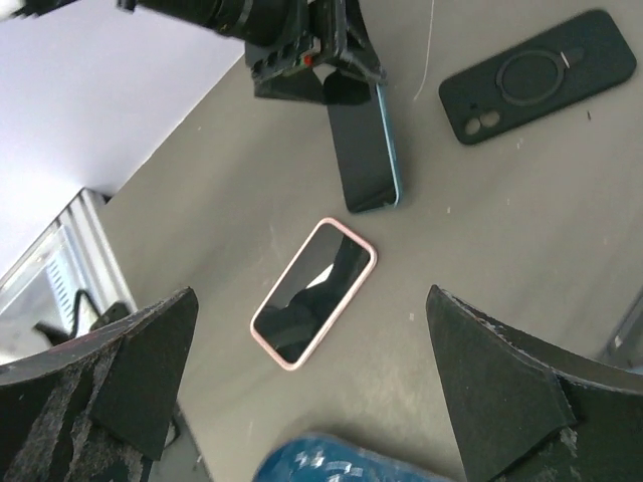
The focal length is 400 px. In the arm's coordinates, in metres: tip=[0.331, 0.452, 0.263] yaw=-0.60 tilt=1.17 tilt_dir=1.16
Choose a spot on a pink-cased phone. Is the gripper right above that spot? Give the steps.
Pink-cased phone: at (313, 293)
Spot straight below the gripper: (420, 327)
Error right in the picture ≈ -0.105 m
Error up in the picture ≈ 0.036 m
Picture right, in the arm's axes = (cos(yaw), sin(yaw)) = (cos(-0.60), sin(-0.60)) = (0.825, -0.565)
Picture up, in the arm's axes = (-sin(yaw), cos(yaw)) = (0.565, 0.825)
Move = error right × picture right + error up × picture up = -0.105 × (0.825, -0.565) + 0.036 × (0.565, 0.825) = (-0.066, 0.089) m
Target = tip + move = (0.331, 0.452) + (-0.066, 0.089) = (0.265, 0.541) m
Distance to move = √((-0.066)² + 0.089²) = 0.111 m
Lined up (within 0.02 m)? 0.111 ≥ 0.02, so no
